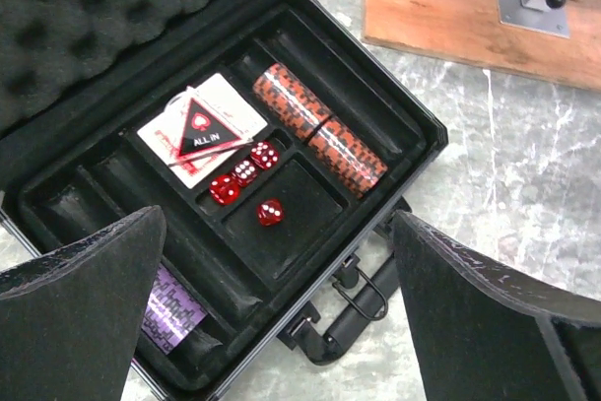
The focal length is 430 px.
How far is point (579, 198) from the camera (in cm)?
46.9
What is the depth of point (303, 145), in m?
0.382
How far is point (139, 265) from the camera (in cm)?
12.5
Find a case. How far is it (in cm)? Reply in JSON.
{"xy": [67, 165], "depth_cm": 31.8}
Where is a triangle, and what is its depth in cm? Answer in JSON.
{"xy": [207, 133], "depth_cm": 34.7}
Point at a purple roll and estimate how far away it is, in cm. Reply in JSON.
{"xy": [174, 313], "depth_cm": 29.6}
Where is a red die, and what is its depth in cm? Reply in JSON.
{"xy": [224, 187], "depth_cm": 35.2}
